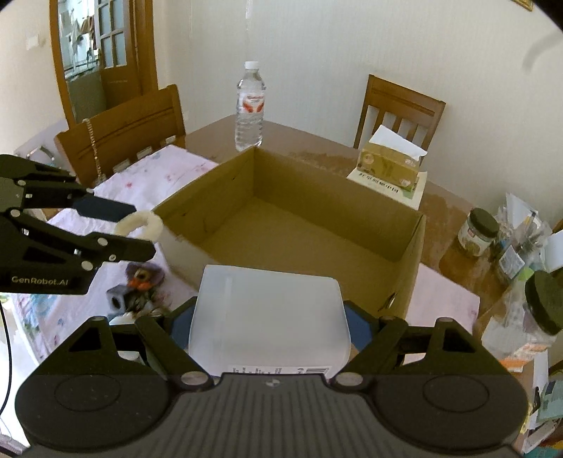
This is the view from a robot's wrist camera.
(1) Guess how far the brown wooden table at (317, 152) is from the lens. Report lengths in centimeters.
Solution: Looks like 62.8 centimeters.
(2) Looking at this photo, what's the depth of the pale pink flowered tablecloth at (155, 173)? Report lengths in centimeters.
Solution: Close to 51.3 centimeters.
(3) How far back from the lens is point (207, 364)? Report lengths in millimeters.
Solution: I'd estimate 104 millimeters.
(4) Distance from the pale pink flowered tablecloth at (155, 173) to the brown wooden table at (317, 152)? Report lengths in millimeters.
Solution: Somewhere around 391 millimeters.
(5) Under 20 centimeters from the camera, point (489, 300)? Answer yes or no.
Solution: No
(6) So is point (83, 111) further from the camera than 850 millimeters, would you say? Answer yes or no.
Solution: Yes
